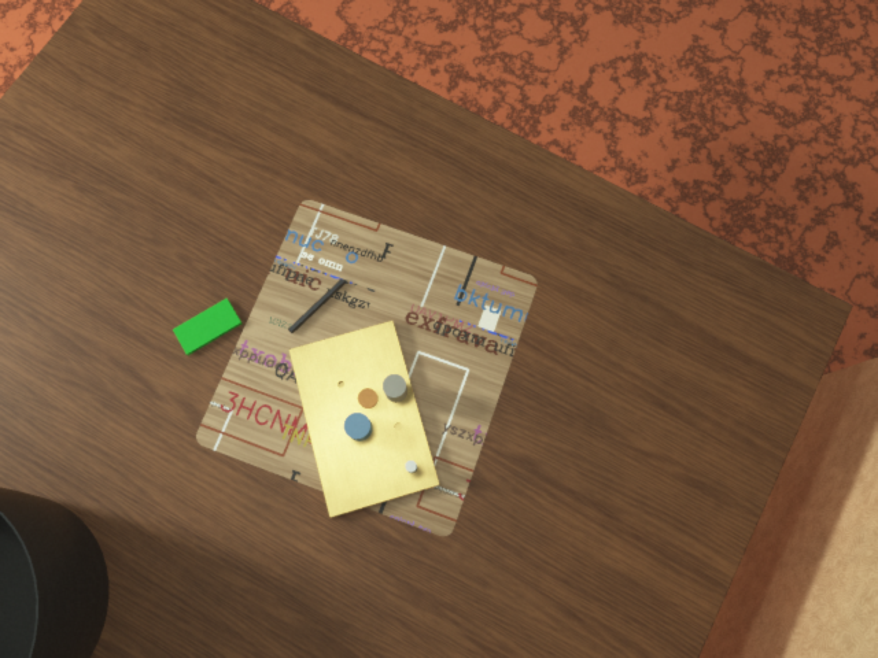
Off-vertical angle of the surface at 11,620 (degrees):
90
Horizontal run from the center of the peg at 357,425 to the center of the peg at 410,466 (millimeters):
69
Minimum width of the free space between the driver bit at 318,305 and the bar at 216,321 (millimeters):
52
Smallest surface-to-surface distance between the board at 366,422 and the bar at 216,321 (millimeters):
64
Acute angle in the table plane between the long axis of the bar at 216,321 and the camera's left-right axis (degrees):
33
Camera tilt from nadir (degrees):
14
